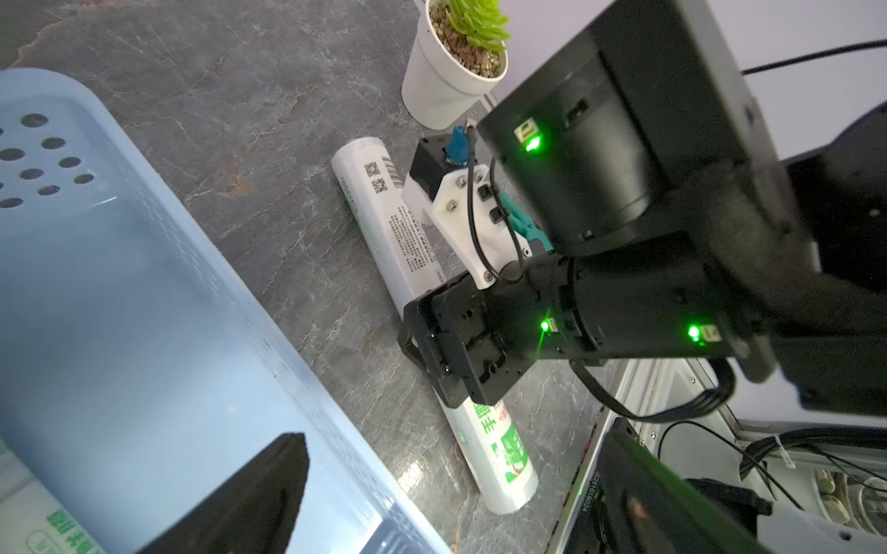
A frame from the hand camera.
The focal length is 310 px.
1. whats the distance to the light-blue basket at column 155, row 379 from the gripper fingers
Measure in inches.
roughly 7.8 in
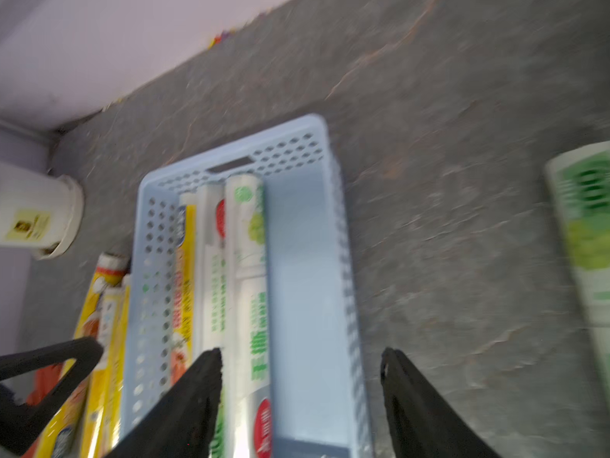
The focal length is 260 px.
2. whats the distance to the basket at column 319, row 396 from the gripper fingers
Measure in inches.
roughly 8.4 in
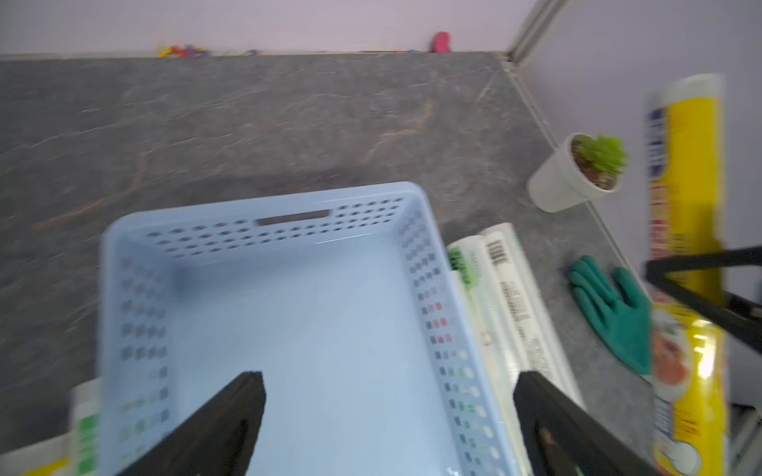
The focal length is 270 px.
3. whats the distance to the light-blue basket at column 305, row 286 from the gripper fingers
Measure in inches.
roughly 8.3 in
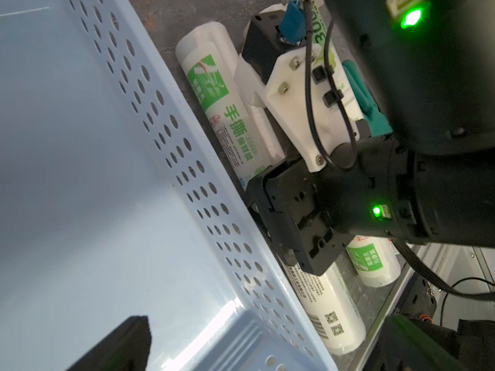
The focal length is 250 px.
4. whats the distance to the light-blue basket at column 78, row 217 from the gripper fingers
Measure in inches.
roughly 6.0 in
